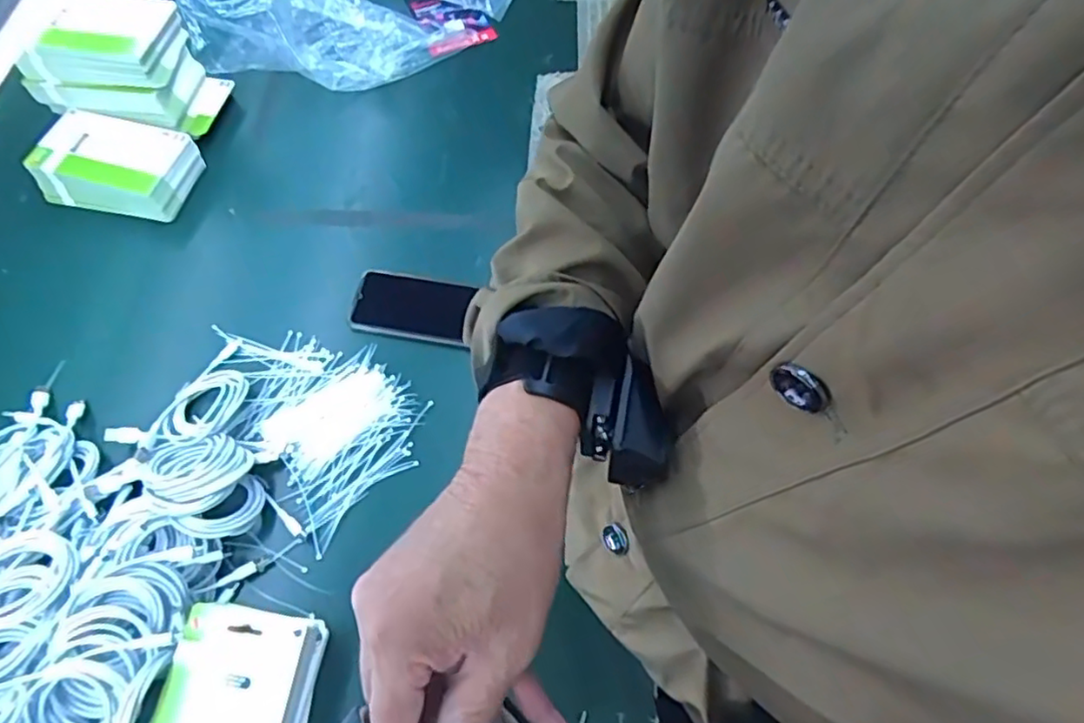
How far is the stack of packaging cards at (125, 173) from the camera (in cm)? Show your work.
Endpoints: (29, 152), (197, 181)
Actual size ≈ 21.8 cm
Size in the image = √((197 − 29)² + (181 − 152)²) = 170 px
Focal length ≈ 660 px
Depth = focal length × actual size ÷ size in the image = 660 × 21.8 ÷ 170 = 84.6 cm
